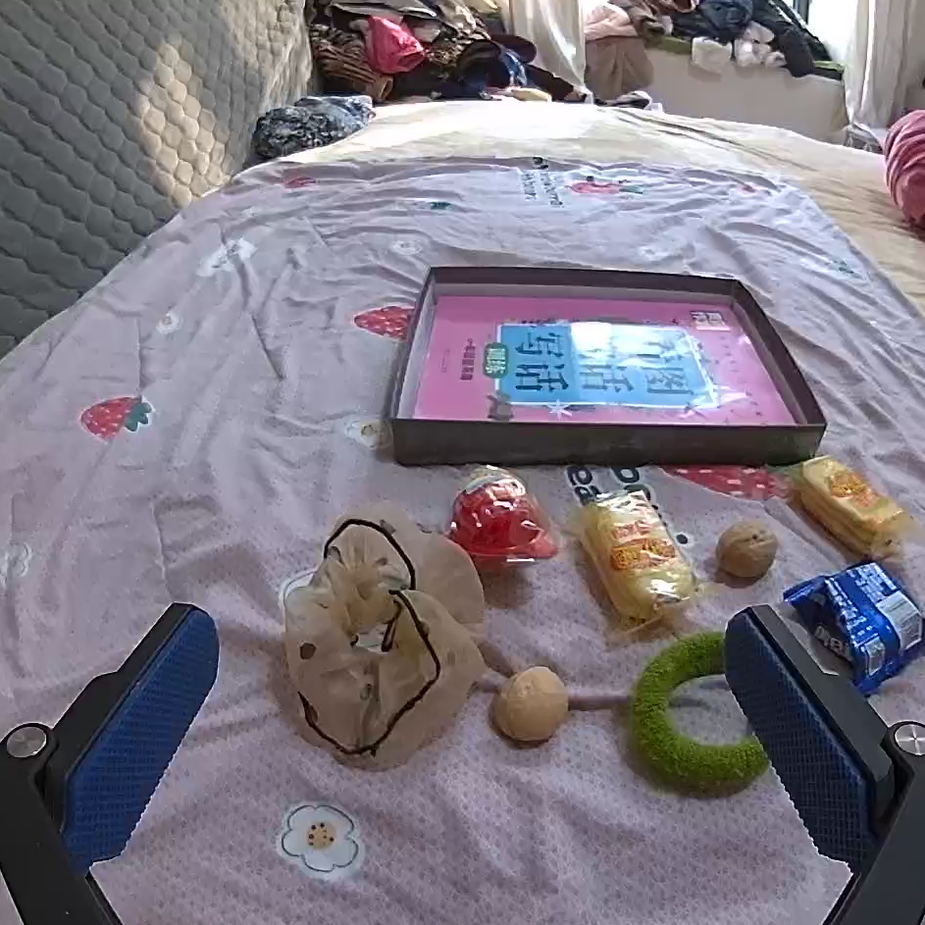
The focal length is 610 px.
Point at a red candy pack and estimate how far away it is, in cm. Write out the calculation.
Location: (498, 525)
Edge pixels: (498, 468), (504, 562)
Span in the image = sqrt((504 - 498)**2 + (562 - 468)**2) = 94 px
Actual span ~ 4.9 cm
Depth = focal length * actual span / span in the image = 610 * 4.9 / 94 = 31.8 cm
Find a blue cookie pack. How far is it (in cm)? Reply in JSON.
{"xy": [858, 609], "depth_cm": 25.4}
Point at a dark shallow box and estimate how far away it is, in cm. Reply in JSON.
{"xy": [510, 366], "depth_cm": 48.0}
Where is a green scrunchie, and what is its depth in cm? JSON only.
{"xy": [711, 768], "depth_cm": 20.5}
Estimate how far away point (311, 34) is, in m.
1.529
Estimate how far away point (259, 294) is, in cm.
58.1
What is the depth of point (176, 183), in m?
0.898
